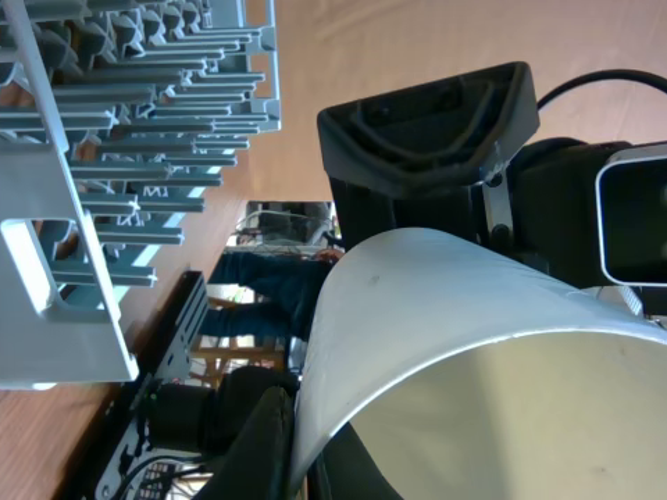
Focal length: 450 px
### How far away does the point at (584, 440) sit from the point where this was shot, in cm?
About 10.7 cm from the camera.

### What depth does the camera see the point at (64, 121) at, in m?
0.232 m.

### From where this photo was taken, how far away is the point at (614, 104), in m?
That's 0.765 m.

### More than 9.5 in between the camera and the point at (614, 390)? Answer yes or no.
No

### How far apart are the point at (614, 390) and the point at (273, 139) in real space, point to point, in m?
I get 0.770 m.

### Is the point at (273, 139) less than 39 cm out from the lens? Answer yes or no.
No

